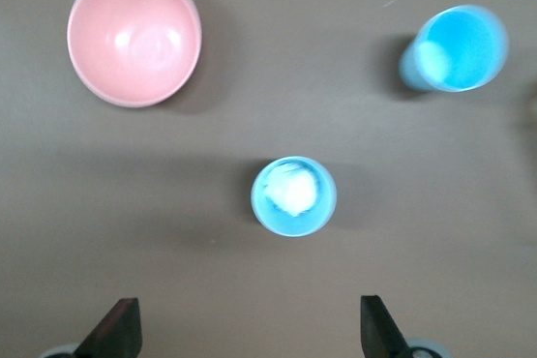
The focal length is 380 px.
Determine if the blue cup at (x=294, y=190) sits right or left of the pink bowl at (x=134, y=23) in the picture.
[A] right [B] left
A
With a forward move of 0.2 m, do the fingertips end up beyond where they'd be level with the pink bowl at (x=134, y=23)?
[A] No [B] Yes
A
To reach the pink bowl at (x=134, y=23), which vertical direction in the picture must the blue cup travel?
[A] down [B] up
B
